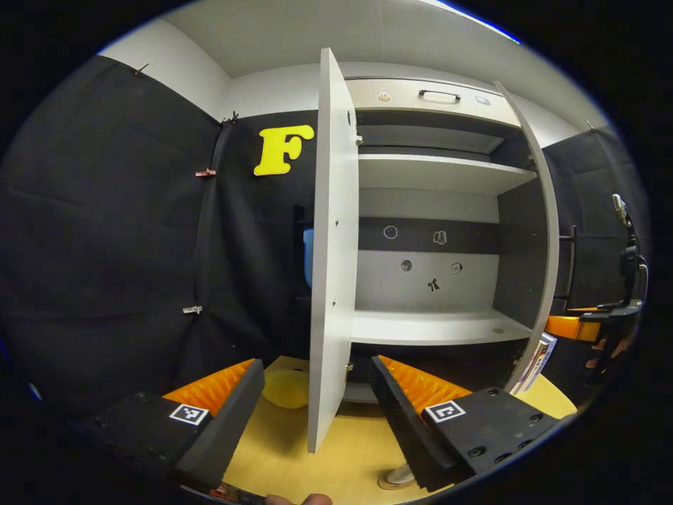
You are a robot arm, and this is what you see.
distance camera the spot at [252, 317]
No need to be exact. 96 centimeters
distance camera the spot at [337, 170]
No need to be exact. 25 centimeters
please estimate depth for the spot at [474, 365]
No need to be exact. 55 centimeters
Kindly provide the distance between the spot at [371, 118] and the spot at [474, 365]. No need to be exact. 91 centimeters
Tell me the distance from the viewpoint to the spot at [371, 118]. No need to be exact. 49 centimeters
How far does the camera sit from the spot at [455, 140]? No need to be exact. 56 centimeters
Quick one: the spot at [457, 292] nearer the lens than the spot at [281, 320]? yes
